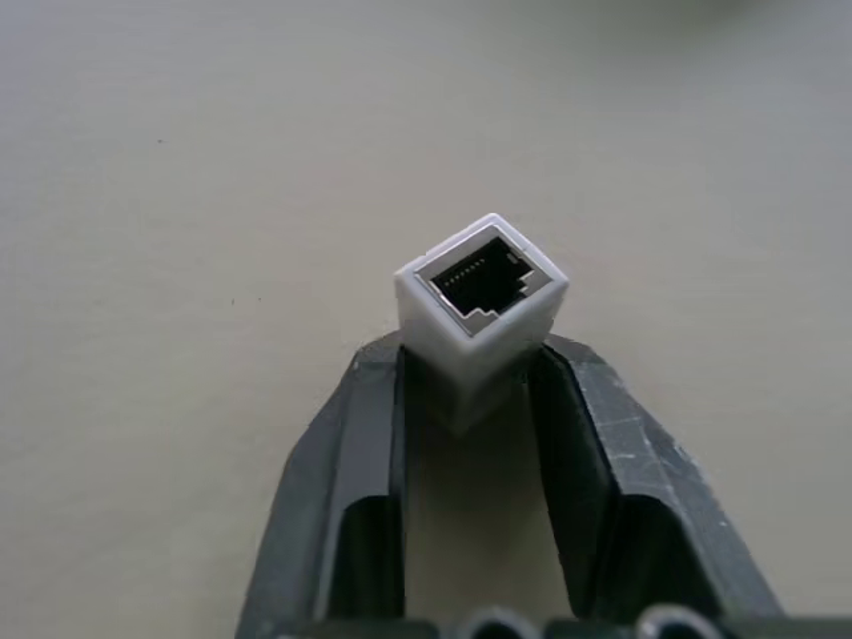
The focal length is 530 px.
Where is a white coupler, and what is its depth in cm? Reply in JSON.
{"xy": [479, 300], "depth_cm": 8.2}
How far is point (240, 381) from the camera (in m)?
0.102
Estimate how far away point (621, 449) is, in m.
0.063
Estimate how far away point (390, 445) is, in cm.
6.4
